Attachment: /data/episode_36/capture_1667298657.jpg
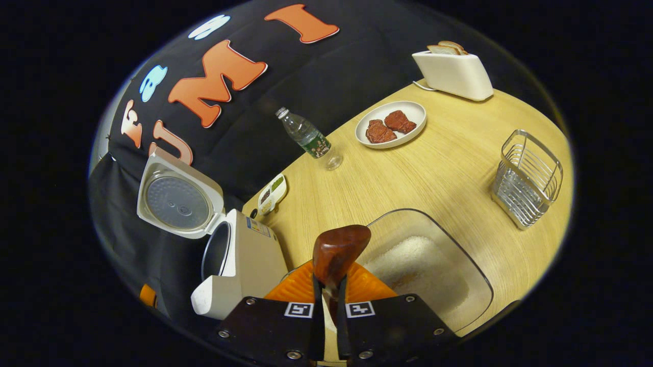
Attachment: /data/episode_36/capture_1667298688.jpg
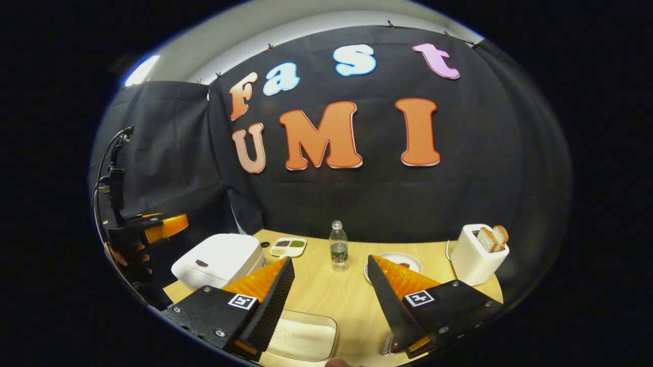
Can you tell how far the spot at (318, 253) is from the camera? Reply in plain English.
From where the picture was taken, the spot at (318, 253) is about 25.4 in away.

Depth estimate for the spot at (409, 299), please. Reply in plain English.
From where the picture was taken, the spot at (409, 299) is about 2.5 in away.

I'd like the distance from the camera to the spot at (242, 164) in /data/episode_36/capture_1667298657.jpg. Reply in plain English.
Looking through the camera, the spot at (242, 164) in /data/episode_36/capture_1667298657.jpg is about 25.0 in away.

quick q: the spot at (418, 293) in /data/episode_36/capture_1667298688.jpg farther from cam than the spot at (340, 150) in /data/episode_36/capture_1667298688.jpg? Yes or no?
no

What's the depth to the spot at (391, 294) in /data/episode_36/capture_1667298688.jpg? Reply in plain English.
As far as I can tell, the spot at (391, 294) in /data/episode_36/capture_1667298688.jpg is 3.0 in from the camera.

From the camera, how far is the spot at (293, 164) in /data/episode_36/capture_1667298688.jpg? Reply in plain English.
Relative to the camera, the spot at (293, 164) in /data/episode_36/capture_1667298688.jpg sits at a depth of 28.9 in.

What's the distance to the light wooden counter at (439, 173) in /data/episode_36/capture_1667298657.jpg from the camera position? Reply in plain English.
The distance between the camera and the light wooden counter at (439, 173) in /data/episode_36/capture_1667298657.jpg comes out to 9.4 in.

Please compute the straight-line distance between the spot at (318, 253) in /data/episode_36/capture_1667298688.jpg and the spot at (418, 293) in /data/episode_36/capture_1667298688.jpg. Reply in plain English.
Straight-line distance, the spot at (318, 253) in /data/episode_36/capture_1667298688.jpg to the spot at (418, 293) in /data/episode_36/capture_1667298688.jpg: 25.1 in.

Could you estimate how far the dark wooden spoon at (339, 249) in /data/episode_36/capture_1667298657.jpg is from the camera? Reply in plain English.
Along the camera's viewing axis, the dark wooden spoon at (339, 249) in /data/episode_36/capture_1667298657.jpg is 3.2 in out.

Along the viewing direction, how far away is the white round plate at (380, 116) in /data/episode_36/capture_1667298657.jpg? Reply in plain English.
The camera is separated from the white round plate at (380, 116) in /data/episode_36/capture_1667298657.jpg by 16.9 in.

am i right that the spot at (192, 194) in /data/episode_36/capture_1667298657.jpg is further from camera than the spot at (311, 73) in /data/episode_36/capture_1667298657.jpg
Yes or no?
no

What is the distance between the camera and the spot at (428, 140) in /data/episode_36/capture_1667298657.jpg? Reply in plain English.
The range from the camera to the spot at (428, 140) in /data/episode_36/capture_1667298657.jpg is 11.5 in.

